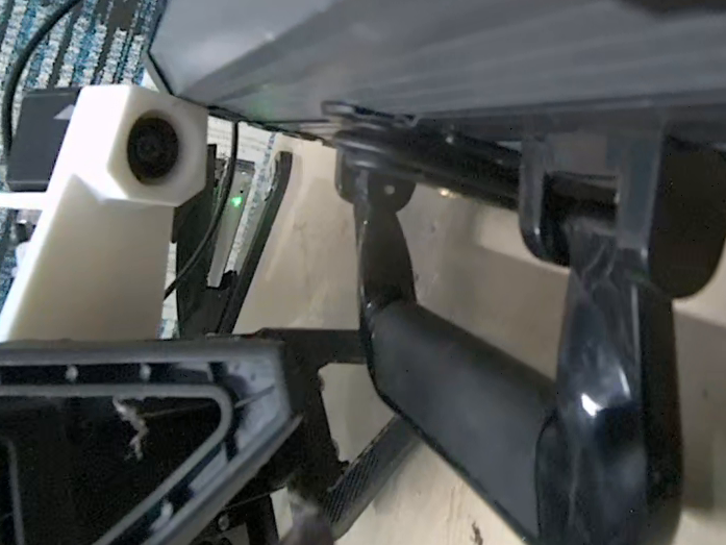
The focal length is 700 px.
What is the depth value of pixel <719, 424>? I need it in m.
0.126 m.
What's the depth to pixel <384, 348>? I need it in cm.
18.1 cm.
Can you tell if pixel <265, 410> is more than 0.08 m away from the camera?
Yes.
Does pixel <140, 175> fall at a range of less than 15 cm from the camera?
No.
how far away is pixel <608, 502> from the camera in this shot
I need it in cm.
9.7 cm.
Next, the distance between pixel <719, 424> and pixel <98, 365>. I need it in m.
0.143 m.
